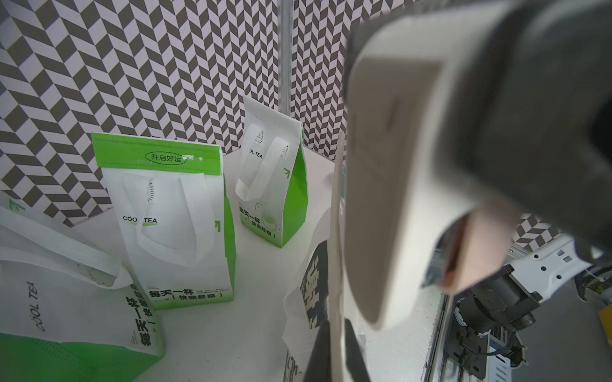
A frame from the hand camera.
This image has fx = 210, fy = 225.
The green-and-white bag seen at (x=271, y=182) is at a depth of 38.3 cm.
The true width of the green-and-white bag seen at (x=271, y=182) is 12.3 cm.
